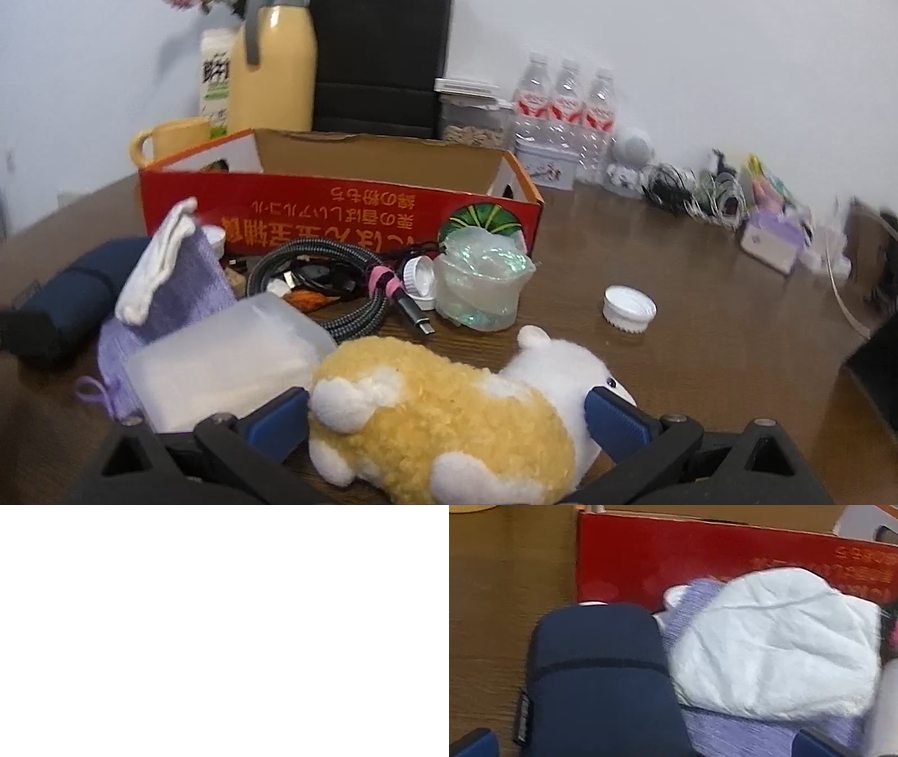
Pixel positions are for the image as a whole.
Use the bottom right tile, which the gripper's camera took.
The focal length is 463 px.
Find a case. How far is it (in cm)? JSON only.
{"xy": [596, 718], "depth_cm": 18.5}
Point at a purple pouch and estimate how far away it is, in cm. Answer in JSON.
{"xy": [747, 742], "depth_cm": 20.1}
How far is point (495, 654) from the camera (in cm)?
26.5
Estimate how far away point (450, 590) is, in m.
0.327
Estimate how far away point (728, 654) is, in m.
0.222
